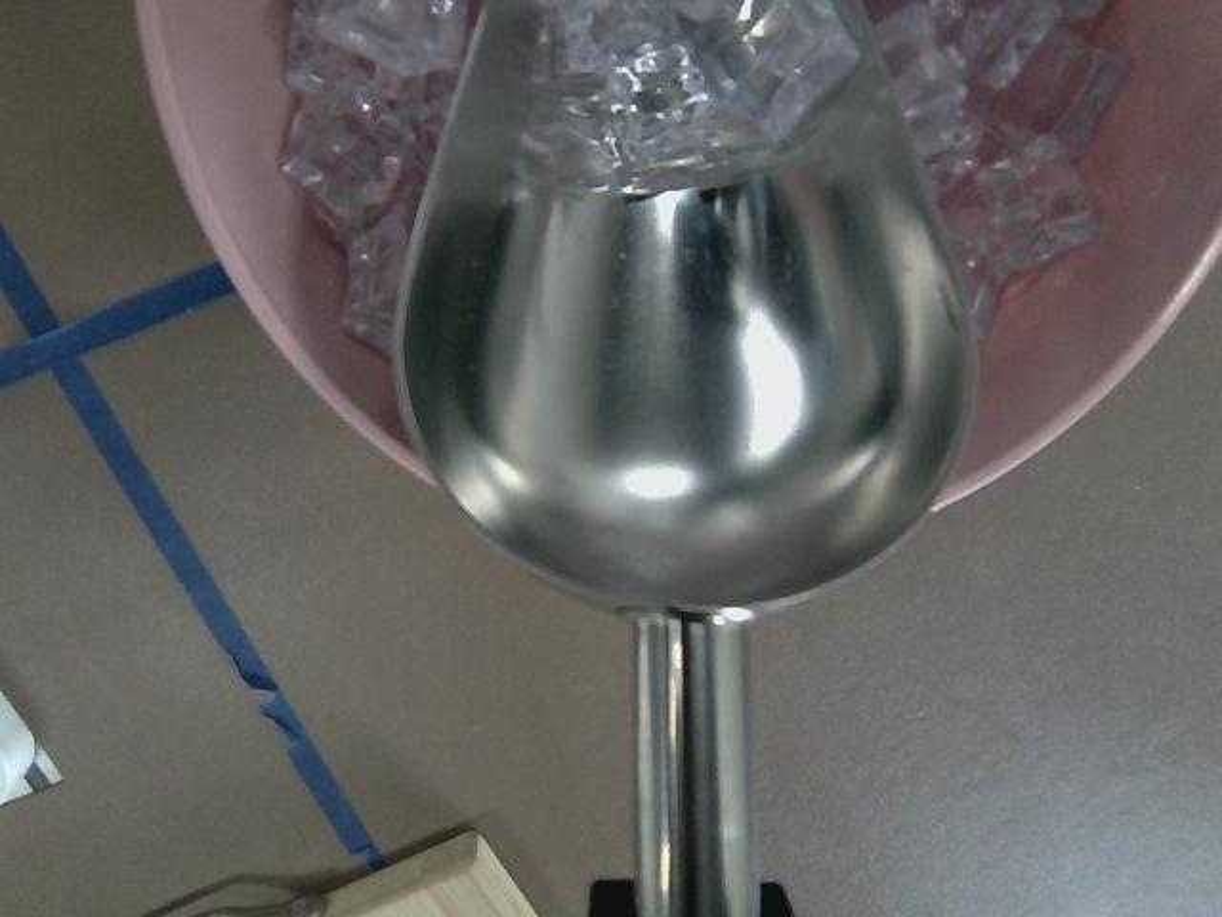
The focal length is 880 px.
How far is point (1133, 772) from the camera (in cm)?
32.5
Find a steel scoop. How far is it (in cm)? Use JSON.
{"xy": [694, 400], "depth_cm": 14.5}
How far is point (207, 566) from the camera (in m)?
0.282
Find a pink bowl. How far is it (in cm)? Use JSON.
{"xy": [1072, 329], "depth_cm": 18.7}
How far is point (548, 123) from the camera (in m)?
0.161
